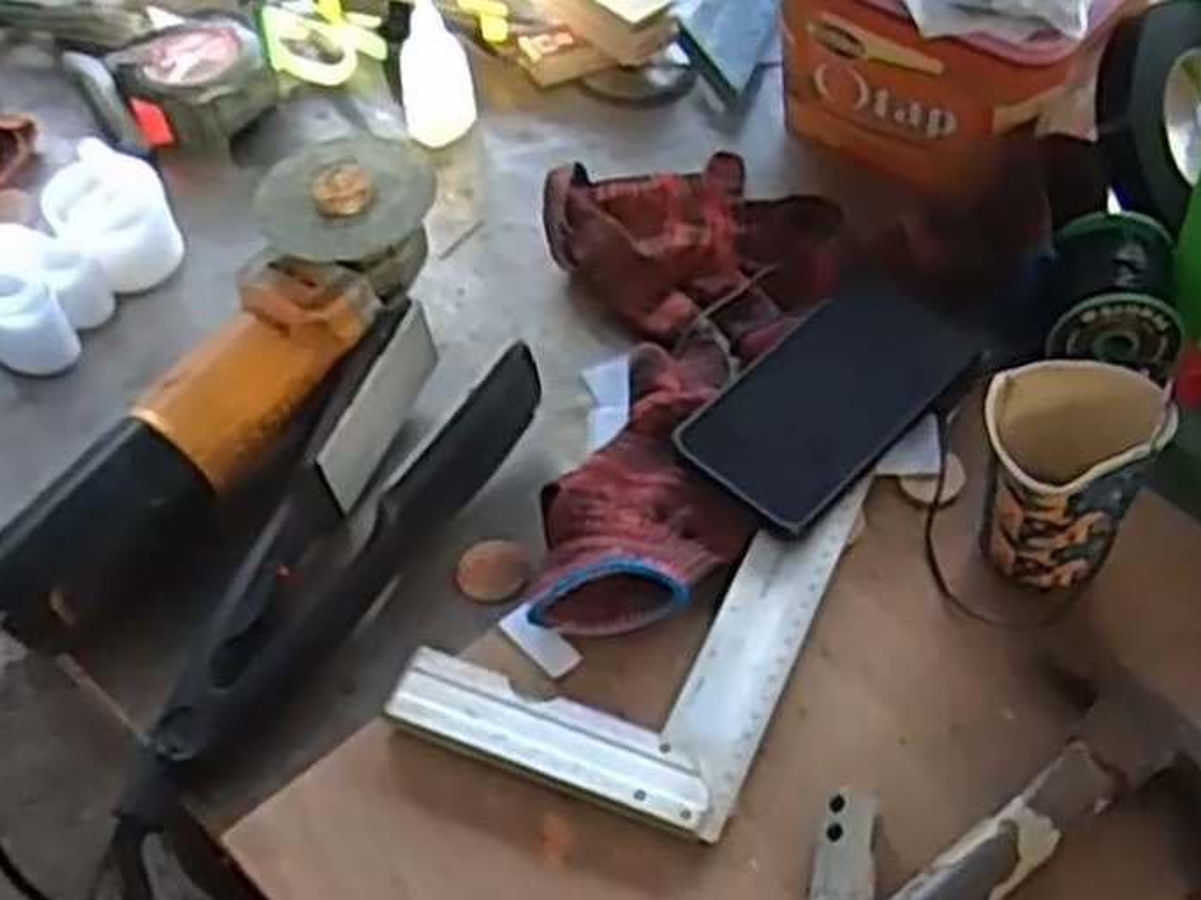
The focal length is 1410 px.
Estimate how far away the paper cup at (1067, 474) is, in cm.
63.7
